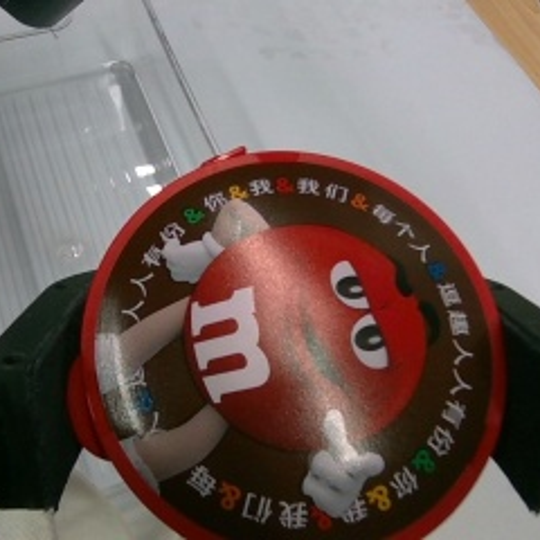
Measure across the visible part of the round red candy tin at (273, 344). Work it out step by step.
Real span ≈ 6.7 cm
Edge pixels: (84, 344), (500, 344)
Apparent span = 500 - 84 = 416 px
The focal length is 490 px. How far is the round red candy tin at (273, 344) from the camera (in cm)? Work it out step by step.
Depth = focal length * real span / apparent span = 490 * 6.7 / 416 = 7.9 cm
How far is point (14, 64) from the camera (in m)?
0.318
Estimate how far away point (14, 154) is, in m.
0.291
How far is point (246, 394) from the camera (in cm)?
7.7
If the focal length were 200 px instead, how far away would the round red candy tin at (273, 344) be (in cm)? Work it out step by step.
Depth = focal length * real span / apparent span = 200 * 6.7 / 416 = 3.2 cm
